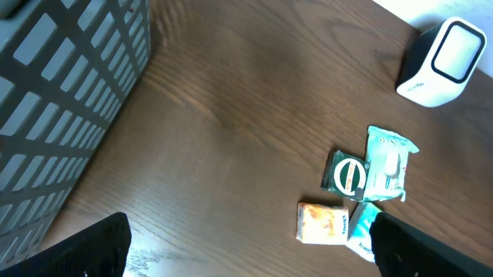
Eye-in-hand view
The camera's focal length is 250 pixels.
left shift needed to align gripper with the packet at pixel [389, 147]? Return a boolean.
False
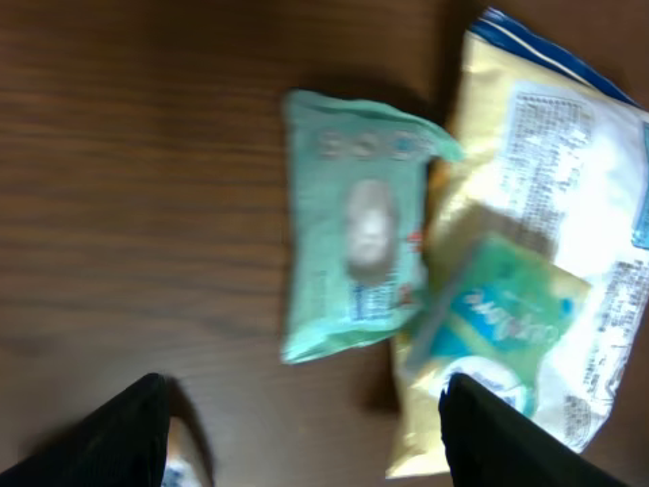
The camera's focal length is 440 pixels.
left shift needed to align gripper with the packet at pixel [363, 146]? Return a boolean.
False
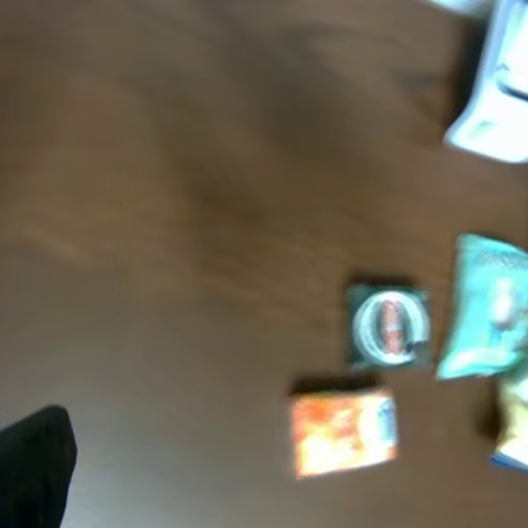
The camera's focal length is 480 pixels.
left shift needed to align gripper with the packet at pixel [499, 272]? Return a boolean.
False
